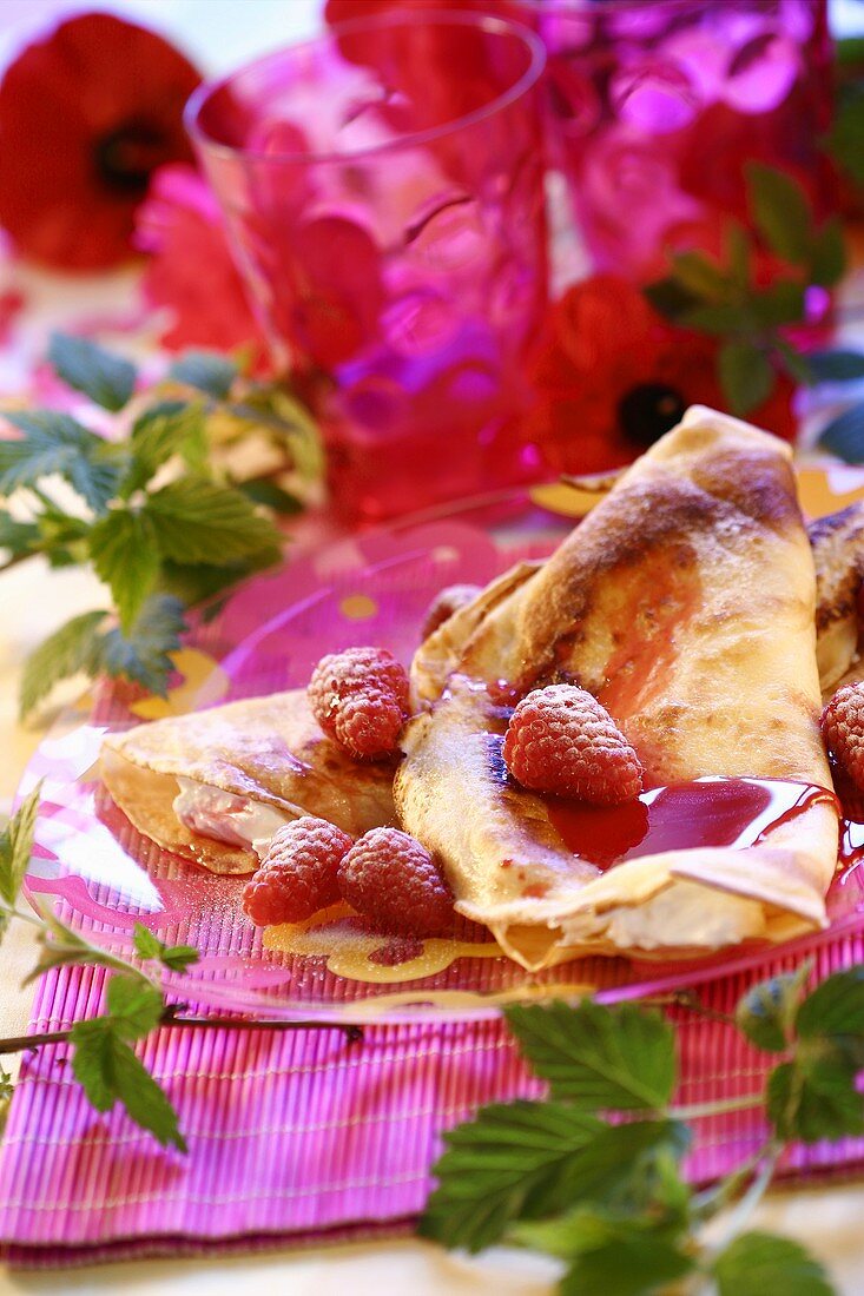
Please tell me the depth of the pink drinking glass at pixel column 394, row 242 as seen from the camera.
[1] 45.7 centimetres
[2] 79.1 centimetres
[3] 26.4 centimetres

[1] 45.7 centimetres

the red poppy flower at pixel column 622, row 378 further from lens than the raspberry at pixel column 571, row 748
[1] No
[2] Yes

[2] Yes

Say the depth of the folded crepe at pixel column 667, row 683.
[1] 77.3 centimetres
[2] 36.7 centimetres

[2] 36.7 centimetres

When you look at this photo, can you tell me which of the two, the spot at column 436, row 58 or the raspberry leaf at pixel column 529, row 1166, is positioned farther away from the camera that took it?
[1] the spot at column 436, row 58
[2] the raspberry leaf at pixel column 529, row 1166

[1] the spot at column 436, row 58

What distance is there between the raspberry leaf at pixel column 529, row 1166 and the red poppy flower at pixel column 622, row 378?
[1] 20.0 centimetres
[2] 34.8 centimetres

[1] 20.0 centimetres

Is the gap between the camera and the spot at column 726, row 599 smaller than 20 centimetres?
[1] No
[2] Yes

[1] No

